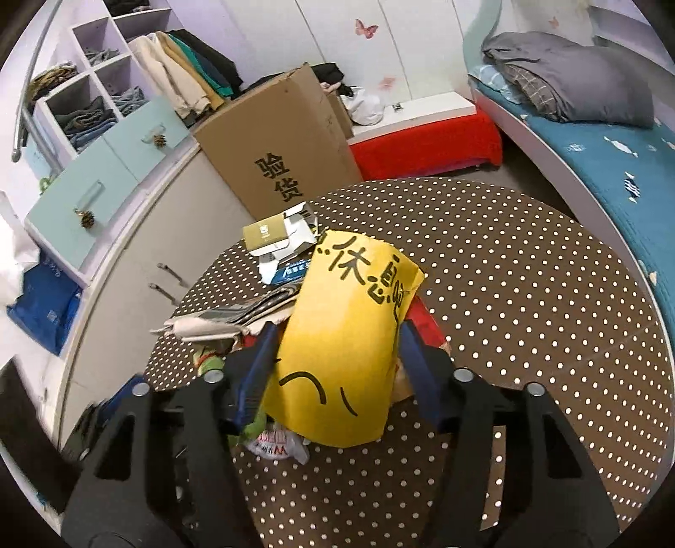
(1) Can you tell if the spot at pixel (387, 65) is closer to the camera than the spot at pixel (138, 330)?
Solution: no
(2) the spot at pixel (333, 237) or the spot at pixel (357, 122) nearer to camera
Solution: the spot at pixel (333, 237)
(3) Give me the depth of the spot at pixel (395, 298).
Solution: 4.3 inches
